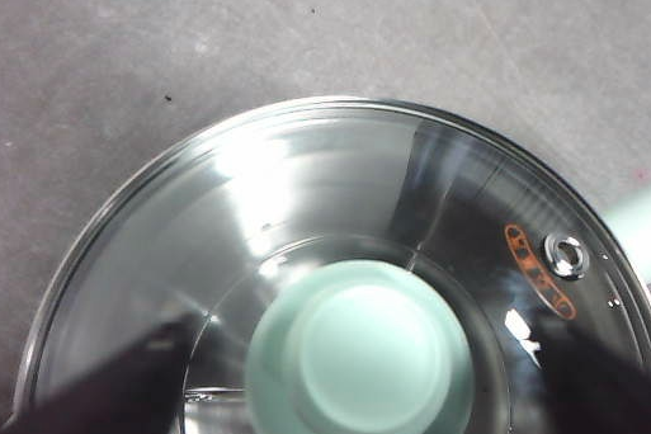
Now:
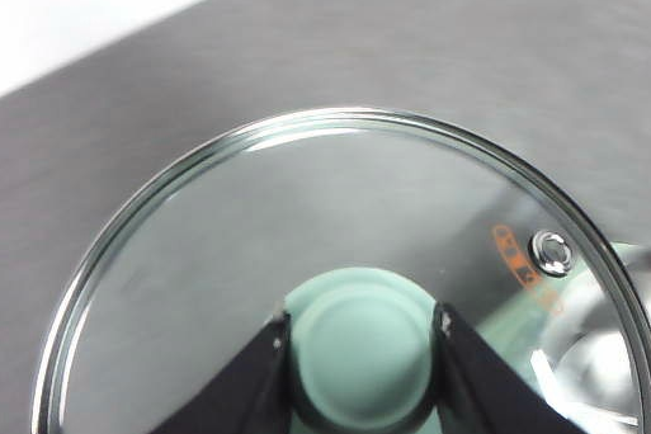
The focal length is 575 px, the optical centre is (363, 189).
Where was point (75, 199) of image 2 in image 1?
out of view
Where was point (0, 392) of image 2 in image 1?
out of view
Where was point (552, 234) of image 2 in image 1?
moved
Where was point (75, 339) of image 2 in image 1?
moved
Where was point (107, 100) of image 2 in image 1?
out of view
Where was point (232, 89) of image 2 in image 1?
out of view
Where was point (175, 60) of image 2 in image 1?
out of view
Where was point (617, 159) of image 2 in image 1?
[334, 31]
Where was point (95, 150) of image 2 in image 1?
out of view
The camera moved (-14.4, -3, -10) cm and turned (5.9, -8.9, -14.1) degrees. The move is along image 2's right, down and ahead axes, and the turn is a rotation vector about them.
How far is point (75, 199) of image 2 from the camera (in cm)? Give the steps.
In image 1: out of view, so can't triangulate
Estimated depth ≈ 42.9 cm
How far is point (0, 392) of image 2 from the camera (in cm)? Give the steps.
In image 1: out of view, so can't triangulate
Estimated depth ≈ 36.5 cm
